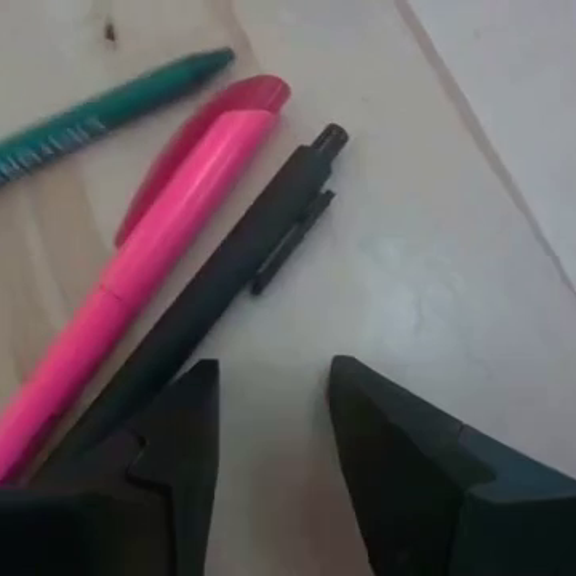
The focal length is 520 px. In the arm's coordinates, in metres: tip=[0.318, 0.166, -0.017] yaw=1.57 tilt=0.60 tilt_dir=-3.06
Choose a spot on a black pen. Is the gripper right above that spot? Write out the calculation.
Black pen: at (228, 264)
Going straight down, the gripper lands at: (278, 380)
Offset right in the image ≈ -0.010 m
Offset up in the image ≈ 0.024 m
Image right, in the arm's axes = (cos(yaw), sin(yaw)) = (cos(1.57), sin(1.57)) = (0.001, 1.000)
Image up, in the arm's axes = (-sin(yaw), cos(yaw)) = (-1.000, 0.001)
Move = offset right × image right + offset up × image up = -0.010 × (0.001, 1.000) + 0.024 × (-1.000, 0.001) = (-0.024, -0.010) m
Goal = tip + move = (0.318, 0.166) + (-0.024, -0.010) = (0.294, 0.156) m
Length of the move = √((-0.024)² + (-0.010)²) = 0.026 m
Lined up (within 0.02 m)? 0.026 ≥ 0.02, so no
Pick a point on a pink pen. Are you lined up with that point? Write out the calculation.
Pink pen: at (133, 272)
Going straight down, the gripper lands at: (278, 380)
Offset right in the image ≈ -0.031 m
Offset up in the image ≈ 0.022 m
Image right, in the arm's axes = (cos(yaw), sin(yaw)) = (cos(1.57), sin(1.57)) = (0.001, 1.000)
Image up, in the arm's axes = (-sin(yaw), cos(yaw)) = (-1.000, 0.001)
Move = offset right × image right + offset up × image up = -0.031 × (0.001, 1.000) + 0.022 × (-1.000, 0.001) = (-0.022, -0.031) m
Goal = tip + move = (0.318, 0.166) + (-0.022, -0.031) = (0.296, 0.135) m
Length of the move = √((-0.022)² + (-0.031)²) = 0.038 m
Lined up (within 0.02 m)? 0.038 ≥ 0.02, so no
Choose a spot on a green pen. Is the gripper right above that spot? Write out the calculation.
Green pen: at (60, 132)
Going straight down, the gripper lands at: (278, 380)
Offset right in the image ≈ -0.052 m
Offset up in the image ≈ 0.059 m
Image right, in the arm's axes = (cos(yaw), sin(yaw)) = (cos(1.57), sin(1.57)) = (0.001, 1.000)
Image up, in the arm's axes = (-sin(yaw), cos(yaw)) = (-1.000, 0.001)
Move = offset right × image right + offset up × image up = -0.052 × (0.001, 1.000) + 0.059 × (-1.000, 0.001) = (-0.059, -0.052) m
Goal = tip + move = (0.318, 0.166) + (-0.059, -0.052) = (0.259, 0.114) m
Length of the move = √((-0.059)² + (-0.052)²) = 0.079 m
Lined up (within 0.02 m)? 0.079 ≥ 0.02, so no
